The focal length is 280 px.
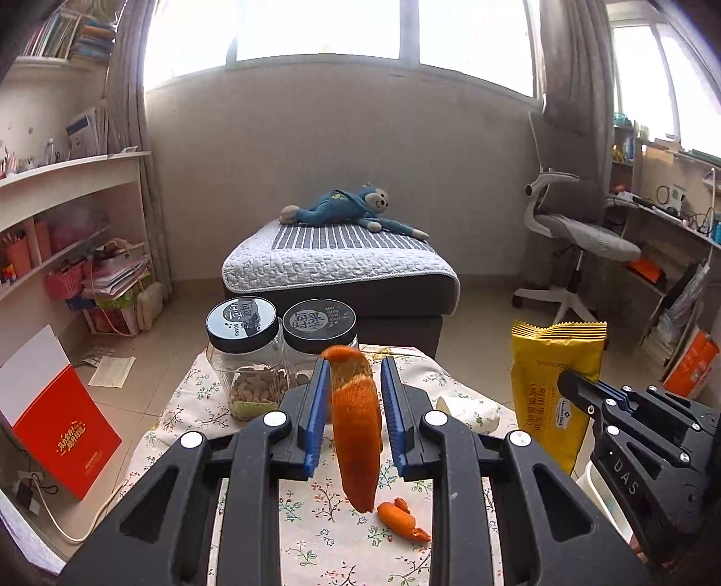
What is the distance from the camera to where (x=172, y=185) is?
990mm

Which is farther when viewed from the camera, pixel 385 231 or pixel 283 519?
pixel 385 231

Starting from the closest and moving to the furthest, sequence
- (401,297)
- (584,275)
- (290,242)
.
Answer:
(401,297) < (290,242) < (584,275)

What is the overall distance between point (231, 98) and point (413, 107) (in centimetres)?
77.7

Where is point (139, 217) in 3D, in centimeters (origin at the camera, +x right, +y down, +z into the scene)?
(-95.0, -35.7, 91.6)

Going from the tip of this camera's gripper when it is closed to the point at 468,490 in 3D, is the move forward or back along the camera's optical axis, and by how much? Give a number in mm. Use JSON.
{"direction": "back", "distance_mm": 83}

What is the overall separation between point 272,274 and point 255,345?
0.34 m

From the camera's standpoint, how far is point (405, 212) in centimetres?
118.8

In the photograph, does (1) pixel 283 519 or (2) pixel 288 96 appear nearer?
(1) pixel 283 519

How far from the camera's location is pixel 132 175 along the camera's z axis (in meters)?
0.79

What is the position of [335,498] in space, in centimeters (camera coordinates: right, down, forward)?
(-2.3, 24.0, 27.2)

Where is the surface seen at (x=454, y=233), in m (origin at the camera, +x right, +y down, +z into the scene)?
(0.482, -0.315, 1.258)

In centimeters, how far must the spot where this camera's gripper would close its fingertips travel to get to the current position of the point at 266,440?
6.9

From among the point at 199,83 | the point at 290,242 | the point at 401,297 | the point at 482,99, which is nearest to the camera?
the point at 401,297

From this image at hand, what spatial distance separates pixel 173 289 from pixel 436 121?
148.1cm

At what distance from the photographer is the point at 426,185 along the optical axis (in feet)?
3.73

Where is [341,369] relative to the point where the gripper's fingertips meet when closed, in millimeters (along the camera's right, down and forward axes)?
(-5, -6, -21)

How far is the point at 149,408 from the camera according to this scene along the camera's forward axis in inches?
24.67

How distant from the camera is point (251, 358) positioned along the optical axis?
0.997 ft

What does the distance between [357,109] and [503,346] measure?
3.675 feet

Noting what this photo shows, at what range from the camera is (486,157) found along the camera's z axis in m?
1.08

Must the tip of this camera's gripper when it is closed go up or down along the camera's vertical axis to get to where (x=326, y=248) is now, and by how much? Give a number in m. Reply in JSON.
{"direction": "up", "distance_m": 0.159}

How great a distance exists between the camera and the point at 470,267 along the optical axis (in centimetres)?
135.5

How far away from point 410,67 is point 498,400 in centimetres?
133.2

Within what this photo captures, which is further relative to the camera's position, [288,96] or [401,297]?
[288,96]

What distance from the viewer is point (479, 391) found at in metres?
0.77

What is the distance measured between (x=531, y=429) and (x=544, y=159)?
130.0cm
